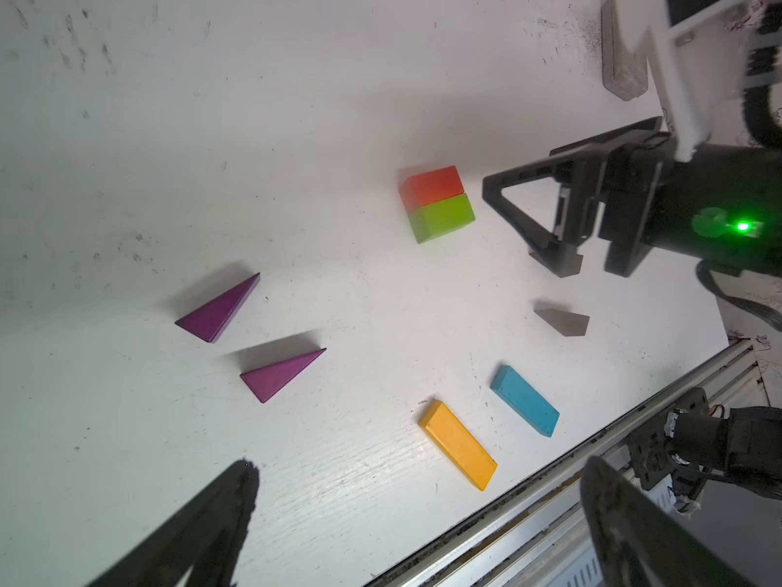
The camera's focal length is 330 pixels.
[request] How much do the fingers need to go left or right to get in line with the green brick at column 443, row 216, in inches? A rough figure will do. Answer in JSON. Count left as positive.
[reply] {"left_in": -1}
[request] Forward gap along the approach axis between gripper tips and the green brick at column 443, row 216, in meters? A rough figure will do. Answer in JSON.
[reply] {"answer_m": 0.26}
